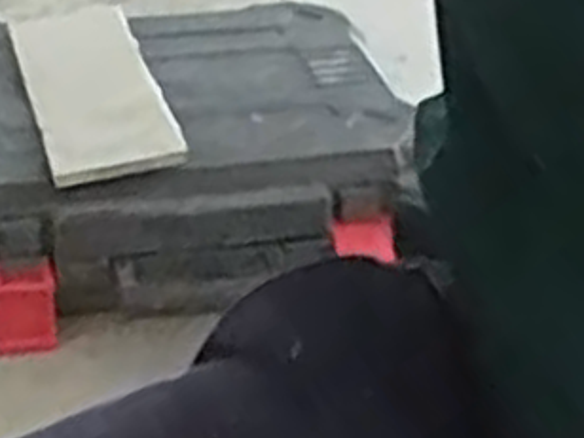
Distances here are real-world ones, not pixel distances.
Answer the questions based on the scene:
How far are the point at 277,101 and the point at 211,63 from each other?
0.255 feet

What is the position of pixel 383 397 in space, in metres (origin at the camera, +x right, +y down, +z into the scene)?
(0.029, 0.056, 0.440)

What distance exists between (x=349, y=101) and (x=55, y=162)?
0.26m

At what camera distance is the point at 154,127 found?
99.2 centimetres

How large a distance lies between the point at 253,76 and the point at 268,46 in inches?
2.56

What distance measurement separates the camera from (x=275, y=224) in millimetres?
1004

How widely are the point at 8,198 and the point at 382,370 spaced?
1.889 feet

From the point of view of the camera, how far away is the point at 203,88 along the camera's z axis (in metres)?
1.10

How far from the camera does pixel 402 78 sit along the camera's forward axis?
4.672ft

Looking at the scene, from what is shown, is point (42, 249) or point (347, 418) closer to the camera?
point (347, 418)

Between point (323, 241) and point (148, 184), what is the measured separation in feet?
0.44

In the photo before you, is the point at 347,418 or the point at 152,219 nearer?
the point at 347,418

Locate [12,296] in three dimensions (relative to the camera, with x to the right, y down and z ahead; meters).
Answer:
(-0.202, 0.057, 0.981)

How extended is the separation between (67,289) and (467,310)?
605 mm

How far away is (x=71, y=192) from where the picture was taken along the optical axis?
38.63 inches

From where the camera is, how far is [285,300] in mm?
489

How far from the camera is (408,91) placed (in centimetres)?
140.7

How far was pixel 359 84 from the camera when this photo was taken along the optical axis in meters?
1.12

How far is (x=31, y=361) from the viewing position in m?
1.01

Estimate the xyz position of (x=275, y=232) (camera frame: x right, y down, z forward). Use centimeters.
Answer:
(-1.2, 1.0, 100.3)
